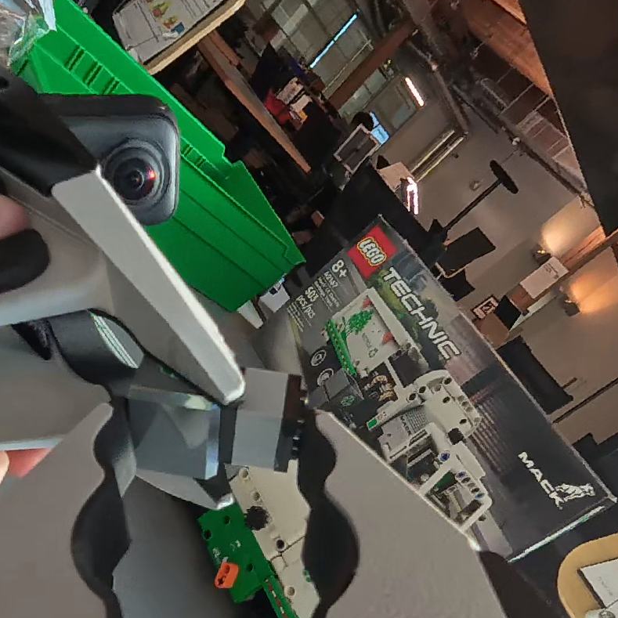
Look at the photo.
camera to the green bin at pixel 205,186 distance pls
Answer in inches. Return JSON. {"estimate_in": 24.7}
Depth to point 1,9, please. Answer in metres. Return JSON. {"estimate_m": 0.568}
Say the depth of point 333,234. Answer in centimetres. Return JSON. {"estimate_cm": 203.7}
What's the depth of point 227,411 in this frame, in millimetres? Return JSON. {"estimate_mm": 131}
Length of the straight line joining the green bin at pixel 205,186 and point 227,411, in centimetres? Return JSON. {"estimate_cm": 51.9}
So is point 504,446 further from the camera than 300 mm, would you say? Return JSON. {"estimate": true}
